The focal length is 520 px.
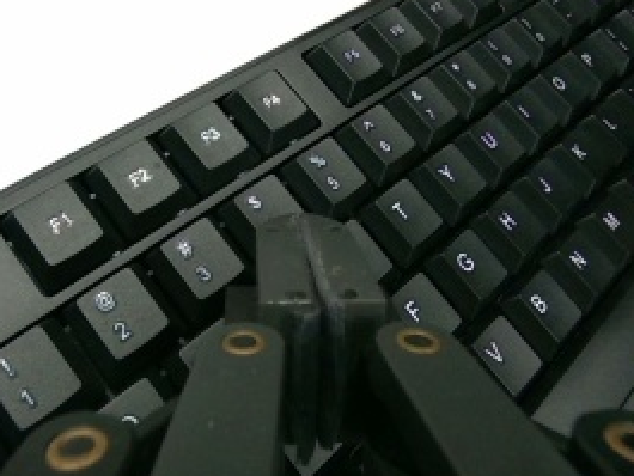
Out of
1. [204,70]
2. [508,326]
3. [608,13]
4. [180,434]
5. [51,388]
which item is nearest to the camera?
[180,434]

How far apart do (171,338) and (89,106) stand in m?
0.072

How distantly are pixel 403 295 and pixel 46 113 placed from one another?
0.101 metres

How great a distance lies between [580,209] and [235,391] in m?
0.128

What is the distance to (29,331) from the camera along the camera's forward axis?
89 mm

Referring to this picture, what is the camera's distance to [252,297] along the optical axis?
84mm

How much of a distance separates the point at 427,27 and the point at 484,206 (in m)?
0.057

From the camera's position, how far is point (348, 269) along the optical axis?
0.082m

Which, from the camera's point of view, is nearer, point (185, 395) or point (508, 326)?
point (185, 395)

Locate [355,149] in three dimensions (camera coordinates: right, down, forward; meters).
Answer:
(0.009, -0.022, 0.130)

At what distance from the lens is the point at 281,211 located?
11.5cm

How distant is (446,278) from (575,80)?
87 millimetres

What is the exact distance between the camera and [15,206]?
9.5 centimetres

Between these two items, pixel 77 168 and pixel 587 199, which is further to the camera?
pixel 587 199

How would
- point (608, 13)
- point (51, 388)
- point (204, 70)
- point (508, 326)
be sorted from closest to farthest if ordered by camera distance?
point (51, 388), point (508, 326), point (204, 70), point (608, 13)

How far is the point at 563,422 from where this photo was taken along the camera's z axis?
0.118 meters

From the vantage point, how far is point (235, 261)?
0.107 m

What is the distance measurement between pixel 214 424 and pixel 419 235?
3.18 inches

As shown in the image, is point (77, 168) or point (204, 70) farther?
point (204, 70)

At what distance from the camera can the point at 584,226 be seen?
146mm

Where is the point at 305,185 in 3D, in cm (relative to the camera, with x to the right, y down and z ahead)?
(-0.3, -1.2, 12.1)

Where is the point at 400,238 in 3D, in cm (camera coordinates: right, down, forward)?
(1.9, 0.0, 12.3)

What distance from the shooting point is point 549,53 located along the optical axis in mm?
171
